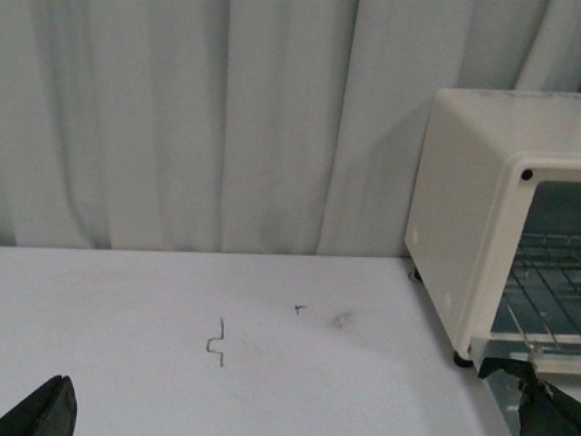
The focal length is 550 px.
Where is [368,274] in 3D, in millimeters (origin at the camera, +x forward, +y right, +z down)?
(627, 87, 64)

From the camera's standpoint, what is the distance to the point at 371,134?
1.880 feet

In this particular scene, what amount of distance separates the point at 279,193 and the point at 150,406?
27.0cm

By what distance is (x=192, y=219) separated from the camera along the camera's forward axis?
2.017 ft

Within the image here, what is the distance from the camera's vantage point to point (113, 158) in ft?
1.87

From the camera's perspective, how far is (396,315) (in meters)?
0.56

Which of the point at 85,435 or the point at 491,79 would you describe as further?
the point at 491,79

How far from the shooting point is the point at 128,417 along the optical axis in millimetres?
412

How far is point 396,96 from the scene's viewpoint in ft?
1.83

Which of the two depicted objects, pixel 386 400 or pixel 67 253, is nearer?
pixel 386 400

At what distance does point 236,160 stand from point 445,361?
0.28 metres

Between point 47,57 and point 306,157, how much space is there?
0.27 metres

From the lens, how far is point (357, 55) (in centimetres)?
53.4

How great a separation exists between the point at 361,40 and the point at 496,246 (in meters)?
0.23

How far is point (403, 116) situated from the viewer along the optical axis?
567 millimetres

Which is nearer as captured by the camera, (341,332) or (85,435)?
(85,435)

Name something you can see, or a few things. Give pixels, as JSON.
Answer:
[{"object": "oven", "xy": [547, 222]}]

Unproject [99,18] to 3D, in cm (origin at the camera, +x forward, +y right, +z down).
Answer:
(50.4, -17.6, -18.3)
